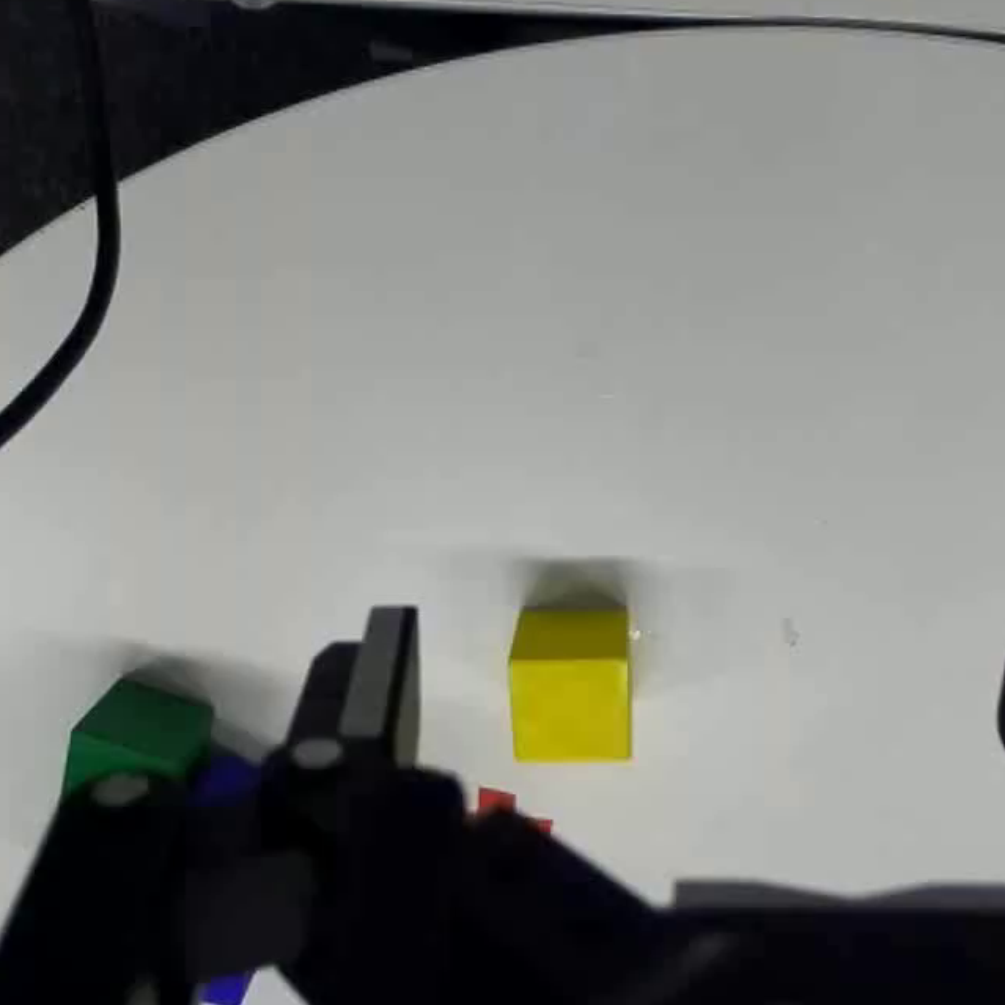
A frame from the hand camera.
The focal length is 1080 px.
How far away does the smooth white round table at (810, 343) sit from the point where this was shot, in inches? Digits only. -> 17.1
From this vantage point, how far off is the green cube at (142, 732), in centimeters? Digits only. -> 49.4
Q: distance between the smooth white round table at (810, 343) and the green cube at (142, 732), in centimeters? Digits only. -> 34.0
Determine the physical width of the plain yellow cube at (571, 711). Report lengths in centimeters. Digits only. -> 4.9
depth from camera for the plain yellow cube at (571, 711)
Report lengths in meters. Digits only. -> 0.446
